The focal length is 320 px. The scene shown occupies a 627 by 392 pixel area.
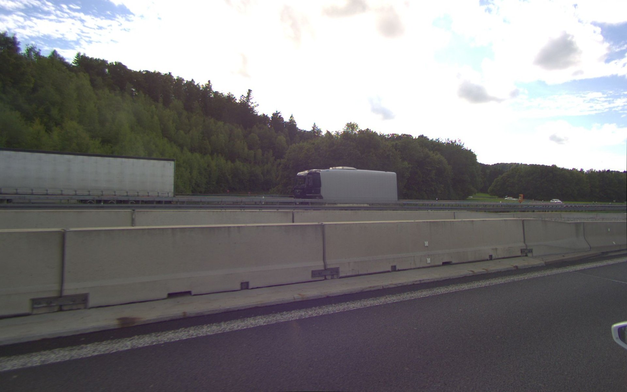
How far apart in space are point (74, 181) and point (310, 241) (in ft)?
79.9

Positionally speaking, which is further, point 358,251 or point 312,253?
point 358,251

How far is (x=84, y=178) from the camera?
23.1 metres

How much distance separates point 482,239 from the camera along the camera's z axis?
25.1 feet

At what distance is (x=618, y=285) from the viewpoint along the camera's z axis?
584cm

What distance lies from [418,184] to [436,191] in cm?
502

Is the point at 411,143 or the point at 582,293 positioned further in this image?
the point at 411,143

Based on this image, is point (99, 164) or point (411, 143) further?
point (411, 143)

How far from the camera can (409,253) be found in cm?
644

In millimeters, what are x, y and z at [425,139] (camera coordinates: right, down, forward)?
(26966, -13884, 79179)

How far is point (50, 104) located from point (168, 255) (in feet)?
179

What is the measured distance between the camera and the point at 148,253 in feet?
13.8

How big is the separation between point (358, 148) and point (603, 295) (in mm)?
52468

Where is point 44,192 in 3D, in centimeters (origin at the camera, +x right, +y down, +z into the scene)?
(-1529, -29, 1811)

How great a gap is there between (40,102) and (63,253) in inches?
2169

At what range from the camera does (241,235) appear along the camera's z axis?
4.88 metres

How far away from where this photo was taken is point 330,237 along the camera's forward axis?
5635 mm

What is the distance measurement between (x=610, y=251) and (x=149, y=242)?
41.2ft

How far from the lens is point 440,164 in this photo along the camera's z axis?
236 feet

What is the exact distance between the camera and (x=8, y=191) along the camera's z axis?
17297mm

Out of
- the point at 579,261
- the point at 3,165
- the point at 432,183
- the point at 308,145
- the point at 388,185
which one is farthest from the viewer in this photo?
the point at 432,183

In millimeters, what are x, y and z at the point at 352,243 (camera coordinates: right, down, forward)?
(668, 783, 5831)

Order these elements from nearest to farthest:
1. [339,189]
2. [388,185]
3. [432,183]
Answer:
[339,189] → [388,185] → [432,183]
